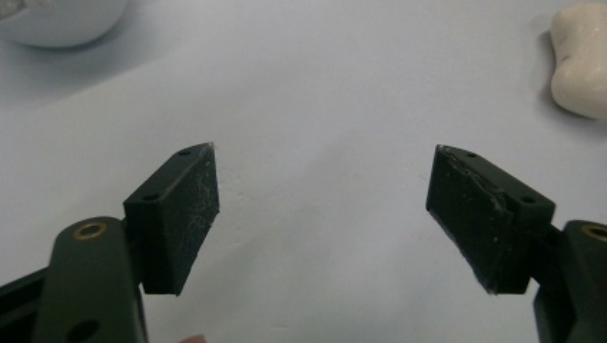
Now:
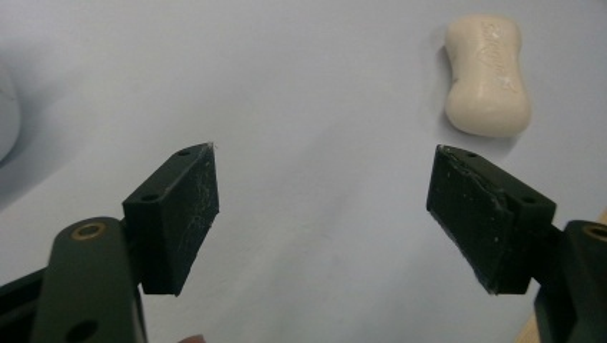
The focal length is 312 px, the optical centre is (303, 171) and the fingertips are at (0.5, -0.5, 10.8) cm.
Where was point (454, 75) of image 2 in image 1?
[560, 55]
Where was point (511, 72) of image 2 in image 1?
out of view
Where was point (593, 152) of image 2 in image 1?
out of view
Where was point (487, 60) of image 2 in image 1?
[606, 41]
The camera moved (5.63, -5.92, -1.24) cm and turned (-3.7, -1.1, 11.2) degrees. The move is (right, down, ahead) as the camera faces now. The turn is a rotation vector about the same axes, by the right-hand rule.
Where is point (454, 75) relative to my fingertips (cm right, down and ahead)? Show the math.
Match in image 1: (560, 55)
Lens distortion: small
Corrected for the turn = (560, 55) rotated by (3.7, 1.1, -11.2) degrees = (548, -22)
Parallax in y = -22 - 75 = -97 px
Pixels from centre = -22 - 171 = -193 px
Depth = (focal length · move down - pixels from centre · move ahead) / parallax = (312 · (-5.92) - (-193) · (-1.24)) / (-97) = (-1847.04 - 239.32) / (-97) = -2086.36 / (-97) = 21.5 cm
Right of the camera = (x - centre x) · depth / focal length = (454 - 303) · 21.5 / 312 = 10.4 cm
Down from the camera = (y - centre y) · depth / focal length = (75 - 171) · 21.5 / 312 = -6.6 cm
Offset = (right, down, depth) - fingertips = (10.4, -6.6, 21.5) - (0.5, -0.5, 10.8) = (9.9, -6.1, 10.7) cm
Between the fingers? no
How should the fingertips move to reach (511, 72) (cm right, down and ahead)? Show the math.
Match in image 1: out of view, so can't triangulate
Depth ≈ 19.3 cm
Right of the camera ≈ 13.0 cm
Down from the camera ≈ -6.3 cm
Offset = (right, down, depth) - fingertips = (13.0, -6.3, 19.3) - (0.5, -0.5, 10.8) = (12.5, -5.8, 8.5) cm
Between the fingers? no
